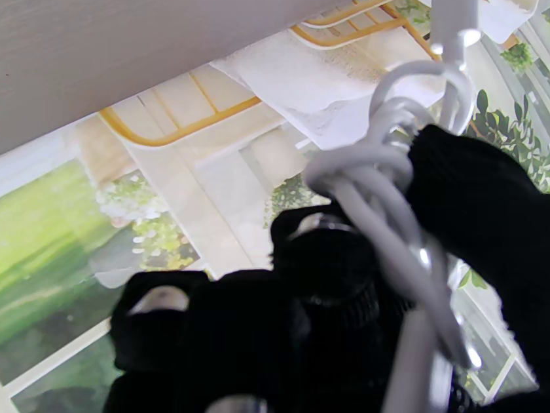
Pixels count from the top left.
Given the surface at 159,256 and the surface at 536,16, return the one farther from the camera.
The surface at 536,16
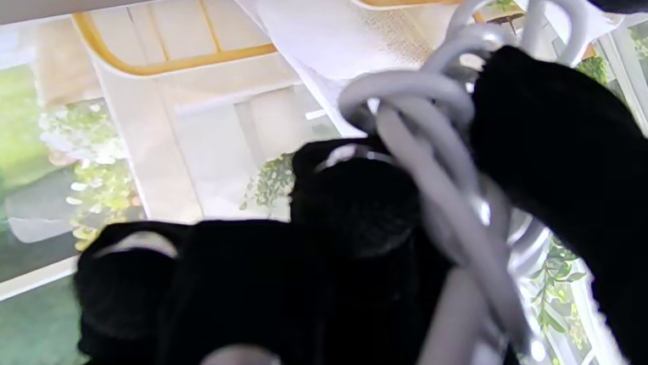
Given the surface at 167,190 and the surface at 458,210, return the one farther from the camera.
The surface at 167,190
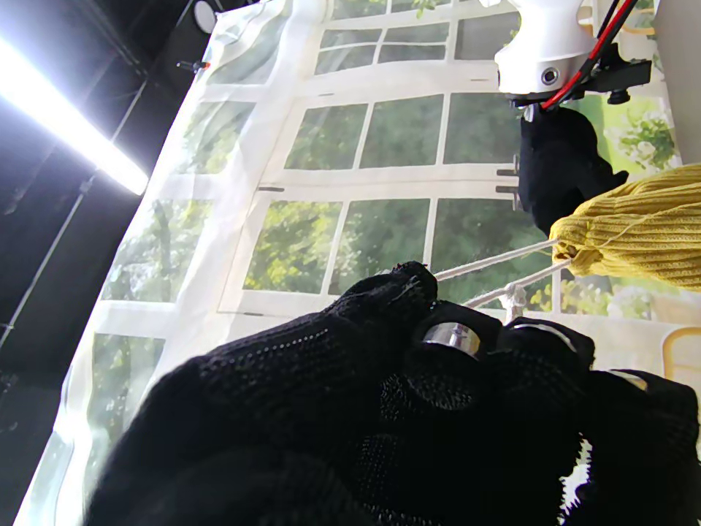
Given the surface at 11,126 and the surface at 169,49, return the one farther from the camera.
The surface at 169,49
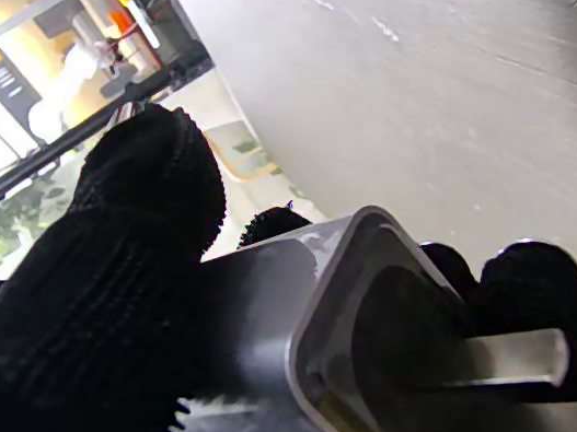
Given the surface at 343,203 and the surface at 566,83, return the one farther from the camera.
The surface at 343,203
